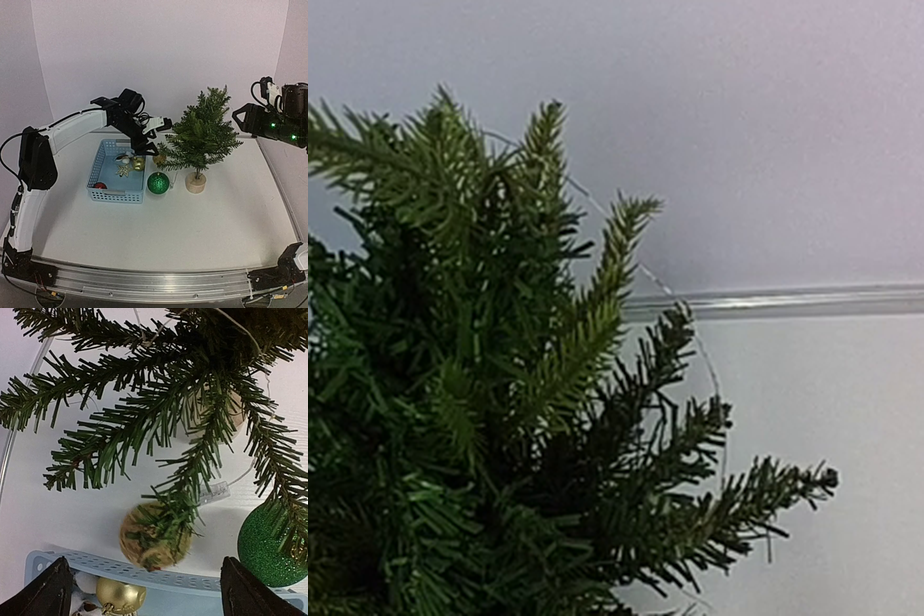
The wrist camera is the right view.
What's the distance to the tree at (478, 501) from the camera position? 20.5 cm.
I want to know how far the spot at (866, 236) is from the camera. 63.8 cm.
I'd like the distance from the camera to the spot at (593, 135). 59.4 cm.
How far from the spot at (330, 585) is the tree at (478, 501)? 5.2 cm.
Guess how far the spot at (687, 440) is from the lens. 24.0 cm.
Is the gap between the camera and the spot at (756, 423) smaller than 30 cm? No.
